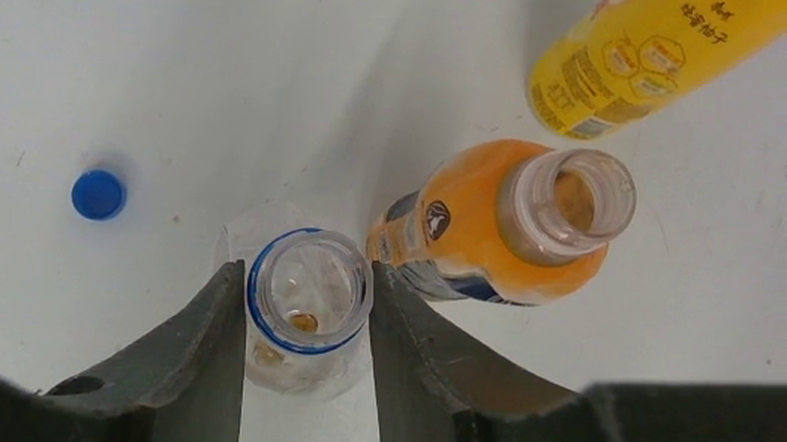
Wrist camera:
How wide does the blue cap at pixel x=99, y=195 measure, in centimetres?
3.2 cm.
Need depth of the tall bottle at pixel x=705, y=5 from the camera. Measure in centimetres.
24.3 cm.
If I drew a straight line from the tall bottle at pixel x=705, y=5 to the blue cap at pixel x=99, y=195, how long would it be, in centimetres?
32.5 cm.
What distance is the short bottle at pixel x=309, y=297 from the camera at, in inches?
5.8 in.
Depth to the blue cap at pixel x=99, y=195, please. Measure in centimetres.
35.7 cm.
